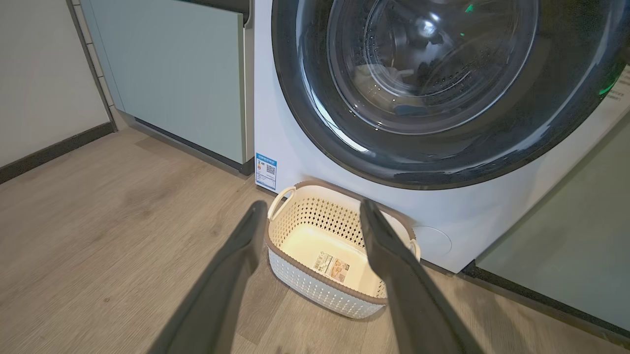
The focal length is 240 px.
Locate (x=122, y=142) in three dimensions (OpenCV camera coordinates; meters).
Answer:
(-0.683, -0.104, 0.845)

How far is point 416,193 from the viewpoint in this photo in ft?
1.609

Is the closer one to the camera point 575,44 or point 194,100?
point 575,44

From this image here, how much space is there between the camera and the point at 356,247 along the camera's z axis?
0.612m

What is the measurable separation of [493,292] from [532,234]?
23.4 centimetres

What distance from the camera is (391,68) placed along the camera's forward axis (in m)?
0.407

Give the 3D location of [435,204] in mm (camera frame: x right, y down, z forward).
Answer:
(246, 66, 483)

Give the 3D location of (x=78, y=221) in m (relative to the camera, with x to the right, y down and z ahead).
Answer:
(-0.599, 0.127, 0.589)

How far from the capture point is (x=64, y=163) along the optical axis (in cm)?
73.0

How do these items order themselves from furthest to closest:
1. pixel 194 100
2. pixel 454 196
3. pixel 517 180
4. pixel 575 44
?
pixel 194 100
pixel 454 196
pixel 517 180
pixel 575 44

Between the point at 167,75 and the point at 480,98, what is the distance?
0.691 meters

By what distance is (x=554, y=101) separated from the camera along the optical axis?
0.285 metres

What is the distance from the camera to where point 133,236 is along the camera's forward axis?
1.900ft

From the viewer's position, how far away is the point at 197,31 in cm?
49.6

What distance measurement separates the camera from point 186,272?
53.0cm

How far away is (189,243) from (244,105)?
0.361 metres

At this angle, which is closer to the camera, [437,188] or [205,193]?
[437,188]

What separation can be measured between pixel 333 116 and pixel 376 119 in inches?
3.13

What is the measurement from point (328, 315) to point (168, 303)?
325mm

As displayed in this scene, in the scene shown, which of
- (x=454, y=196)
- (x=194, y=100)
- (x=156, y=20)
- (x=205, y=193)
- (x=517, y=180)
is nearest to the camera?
(x=517, y=180)

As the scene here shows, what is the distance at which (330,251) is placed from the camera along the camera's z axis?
0.602 m

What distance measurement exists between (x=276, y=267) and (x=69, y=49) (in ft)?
2.794

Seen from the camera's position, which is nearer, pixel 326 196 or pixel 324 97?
pixel 324 97
